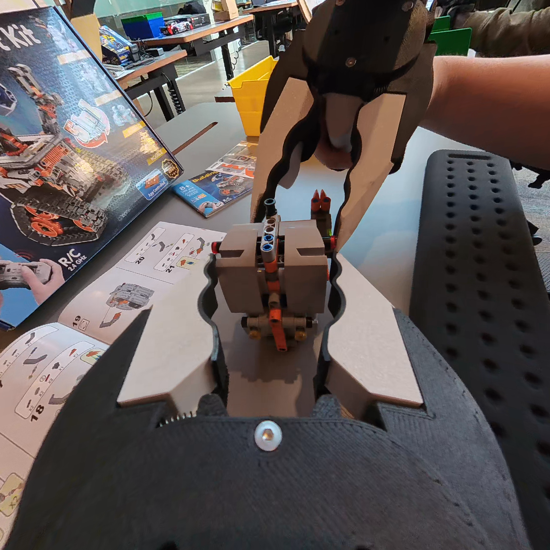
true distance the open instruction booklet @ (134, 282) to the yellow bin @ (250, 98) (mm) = 424
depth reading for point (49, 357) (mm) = 214
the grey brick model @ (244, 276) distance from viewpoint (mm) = 136
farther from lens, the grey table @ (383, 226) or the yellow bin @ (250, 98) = yellow bin
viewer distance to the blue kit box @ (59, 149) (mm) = 273
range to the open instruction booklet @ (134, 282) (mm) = 280
